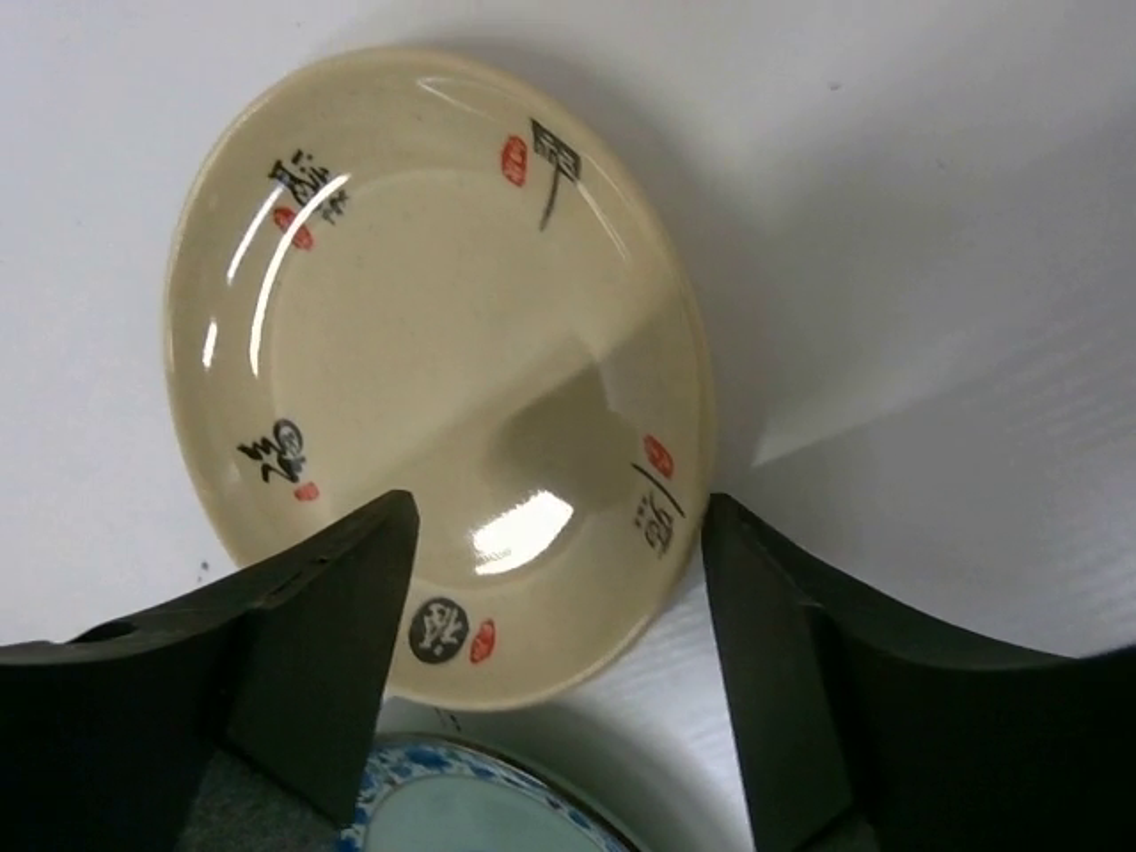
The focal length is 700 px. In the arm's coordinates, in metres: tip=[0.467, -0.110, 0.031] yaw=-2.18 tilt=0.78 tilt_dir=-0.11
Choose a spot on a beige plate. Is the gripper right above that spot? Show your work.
Beige plate: at (428, 297)
Going straight down, the gripper lands at: (582, 494)
Error right in the picture: about -0.040 m
Error up in the picture: about 0.044 m
Picture right, in the arm's axes = (cos(yaw), sin(yaw)) = (cos(-2.18), sin(-2.18)) = (-0.572, -0.820)
Picture up, in the arm's axes = (-sin(yaw), cos(yaw)) = (0.820, -0.572)
Move = error right * picture right + error up * picture up = -0.040 * (-0.572, -0.820) + 0.044 * (0.820, -0.572) = (0.059, 0.008) m
New position = tip + move = (0.467, -0.110) + (0.059, 0.008) = (0.526, -0.102) m
Distance to move = sqrt(0.059^2 + 0.008^2) = 0.060 m
Lined up (within 0.02 m)? 0.060 >= 0.02, so no
